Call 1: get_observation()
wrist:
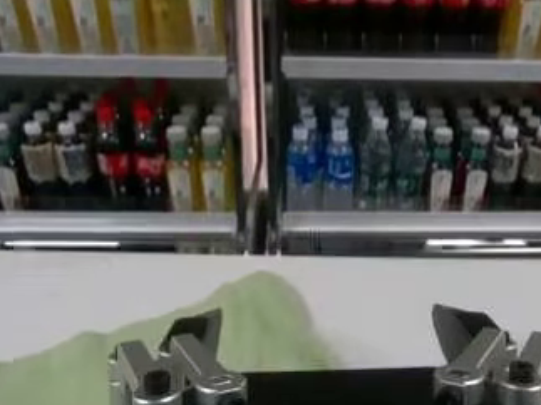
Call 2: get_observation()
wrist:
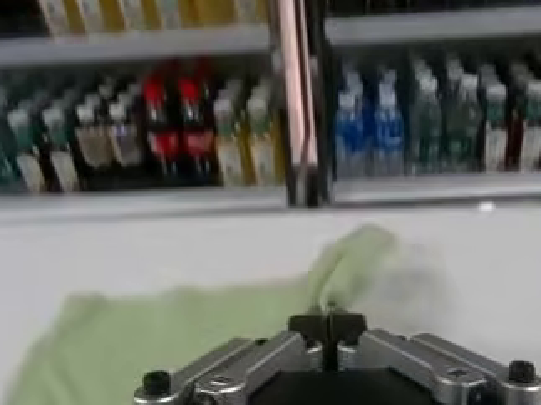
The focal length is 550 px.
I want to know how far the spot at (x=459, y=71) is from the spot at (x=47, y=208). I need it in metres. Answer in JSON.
{"result_m": 0.929}
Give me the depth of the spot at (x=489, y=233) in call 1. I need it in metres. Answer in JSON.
{"result_m": 1.106}
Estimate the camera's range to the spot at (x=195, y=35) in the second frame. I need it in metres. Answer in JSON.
{"result_m": 1.075}
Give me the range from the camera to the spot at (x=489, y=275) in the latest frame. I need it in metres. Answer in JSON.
{"result_m": 0.241}
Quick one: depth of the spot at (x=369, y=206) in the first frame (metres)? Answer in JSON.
{"result_m": 1.188}
